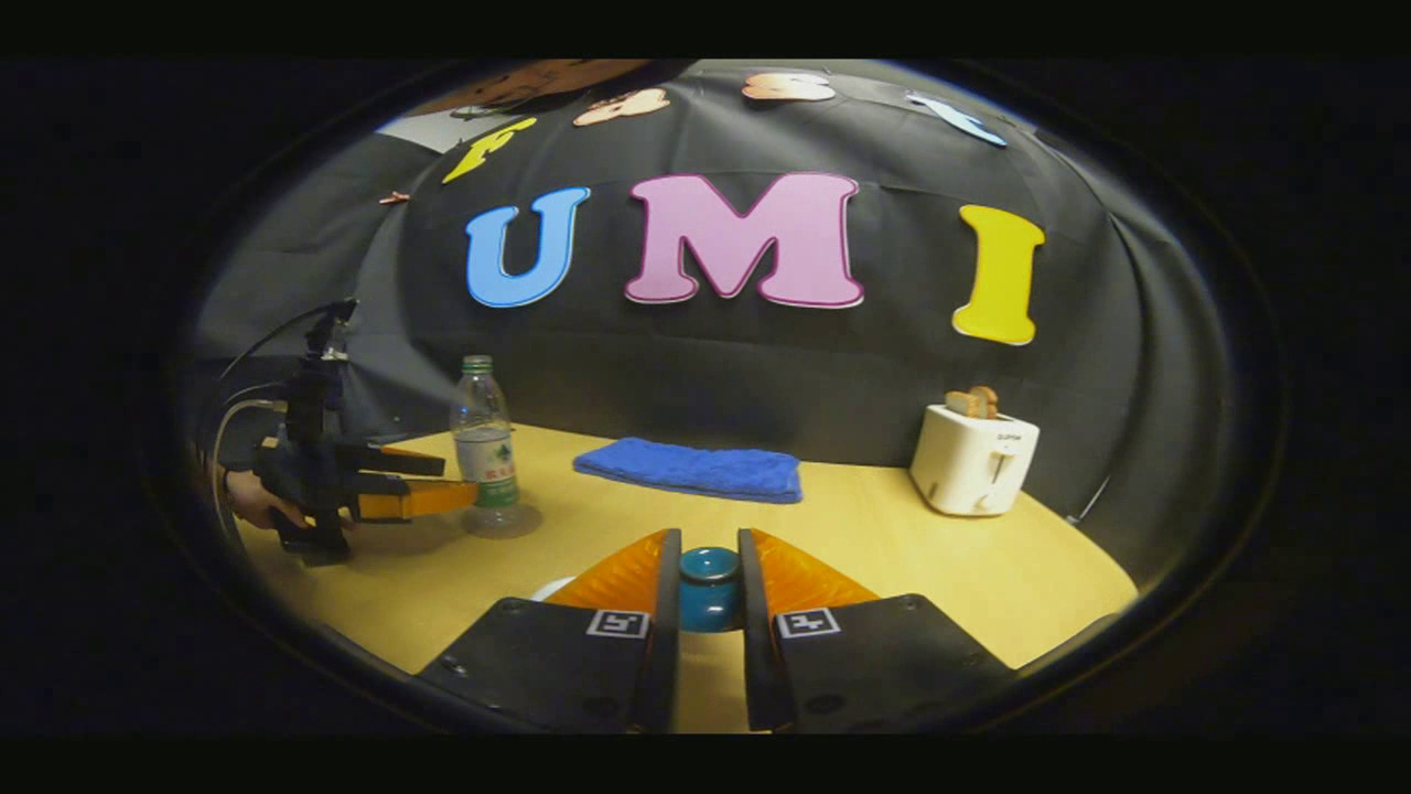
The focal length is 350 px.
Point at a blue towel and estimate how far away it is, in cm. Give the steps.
Pixel: (752, 475)
Endpoints: (577, 457), (799, 480)
Apparent size = √((799 - 577)² + (480 - 457)²) = 223 px
True size ≈ 35.8 cm
Depth = focal length × true size / apparent size = 350 × 35.8 / 223 = 56.2 cm
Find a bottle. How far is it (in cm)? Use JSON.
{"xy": [477, 411], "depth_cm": 28.8}
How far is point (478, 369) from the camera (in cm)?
28.9
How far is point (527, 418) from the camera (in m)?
0.77
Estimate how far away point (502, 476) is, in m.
0.31
